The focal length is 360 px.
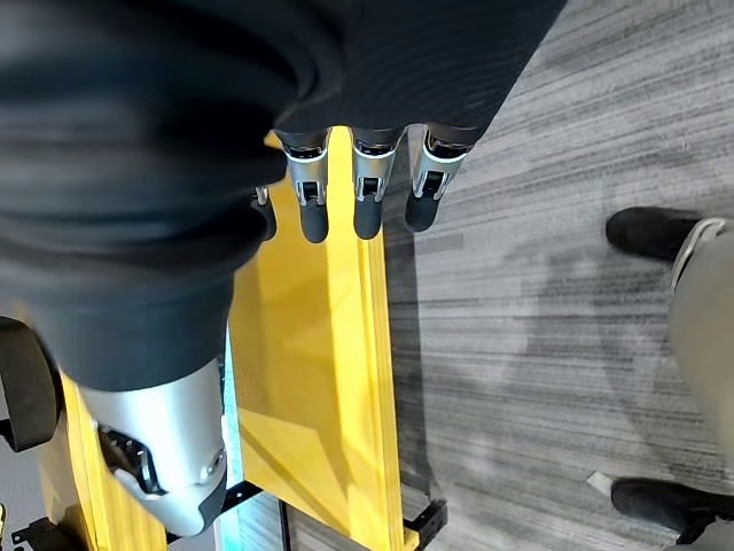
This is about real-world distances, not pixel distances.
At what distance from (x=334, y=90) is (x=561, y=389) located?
2.010ft

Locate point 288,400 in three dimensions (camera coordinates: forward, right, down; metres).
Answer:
(0.700, -0.117, 0.207)

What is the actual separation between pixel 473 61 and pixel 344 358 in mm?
531

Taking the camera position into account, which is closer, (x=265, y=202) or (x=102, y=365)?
(x=102, y=365)

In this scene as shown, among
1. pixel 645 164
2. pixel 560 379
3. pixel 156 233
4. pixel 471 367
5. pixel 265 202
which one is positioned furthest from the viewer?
pixel 471 367

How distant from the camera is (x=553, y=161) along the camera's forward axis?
53.3 cm

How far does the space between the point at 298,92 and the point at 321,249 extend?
1.740 ft

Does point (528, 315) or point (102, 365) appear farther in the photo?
point (528, 315)

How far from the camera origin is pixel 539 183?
0.546m

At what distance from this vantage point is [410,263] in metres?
0.691

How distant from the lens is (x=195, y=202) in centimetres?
5.3

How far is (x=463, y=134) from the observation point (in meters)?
0.110

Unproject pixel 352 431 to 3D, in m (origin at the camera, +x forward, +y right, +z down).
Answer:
(0.585, 0.006, 0.223)

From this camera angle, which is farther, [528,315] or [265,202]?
[528,315]

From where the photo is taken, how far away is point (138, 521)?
0.300m

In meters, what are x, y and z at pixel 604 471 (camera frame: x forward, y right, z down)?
(0.531, 0.377, 0.261)

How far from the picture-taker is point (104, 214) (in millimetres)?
49

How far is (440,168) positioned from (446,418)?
0.626 meters

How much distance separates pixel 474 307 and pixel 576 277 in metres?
0.156

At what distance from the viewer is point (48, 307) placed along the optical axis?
0.178 feet

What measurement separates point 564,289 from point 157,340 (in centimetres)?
59.5

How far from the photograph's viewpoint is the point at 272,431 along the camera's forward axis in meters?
0.750

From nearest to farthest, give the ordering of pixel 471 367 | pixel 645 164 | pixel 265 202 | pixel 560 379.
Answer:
pixel 265 202 < pixel 645 164 < pixel 560 379 < pixel 471 367
